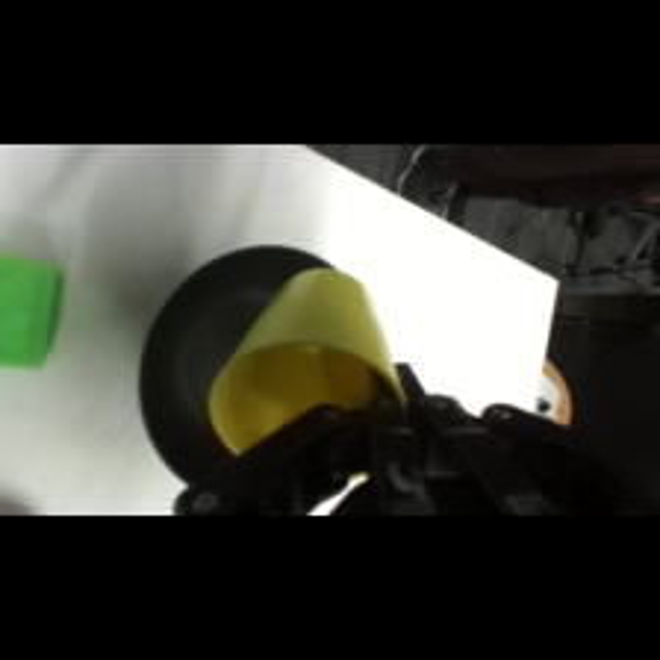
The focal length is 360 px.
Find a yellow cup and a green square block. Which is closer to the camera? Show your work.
Yellow cup: at (322, 340), depth ~ 12.0 cm
Green square block: at (30, 293), depth ~ 17.7 cm
Comparison: 12.0 < 17.7
Closer to the camera: yellow cup
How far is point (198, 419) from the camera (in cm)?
26.2
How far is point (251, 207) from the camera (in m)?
0.281
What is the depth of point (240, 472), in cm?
8.9
